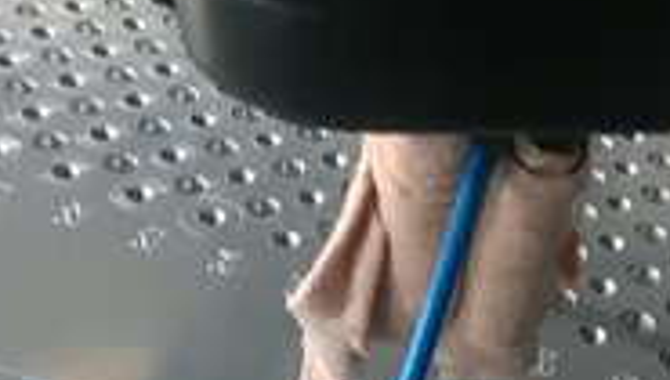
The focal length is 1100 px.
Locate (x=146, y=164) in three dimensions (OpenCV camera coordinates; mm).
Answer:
(-50, -7, 296)

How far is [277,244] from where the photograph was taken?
0.910 feet

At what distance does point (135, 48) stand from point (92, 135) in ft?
0.160

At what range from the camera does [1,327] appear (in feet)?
0.789

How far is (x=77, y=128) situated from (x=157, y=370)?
0.310 feet

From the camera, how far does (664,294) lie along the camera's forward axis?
0.280 metres

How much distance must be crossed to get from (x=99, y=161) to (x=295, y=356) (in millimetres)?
85

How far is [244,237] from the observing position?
276 mm

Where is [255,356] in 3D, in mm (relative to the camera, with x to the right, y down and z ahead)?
(-18, 37, 243)

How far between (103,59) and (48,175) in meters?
0.060

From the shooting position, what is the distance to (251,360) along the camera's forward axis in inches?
9.52

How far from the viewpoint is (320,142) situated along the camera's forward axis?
0.315 m

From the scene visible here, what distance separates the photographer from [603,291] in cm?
28.3

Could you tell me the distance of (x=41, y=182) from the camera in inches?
11.16

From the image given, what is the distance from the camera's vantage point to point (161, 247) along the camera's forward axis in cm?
26.9

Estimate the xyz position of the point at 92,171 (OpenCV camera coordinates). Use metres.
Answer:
(-0.063, -0.005, 0.290)
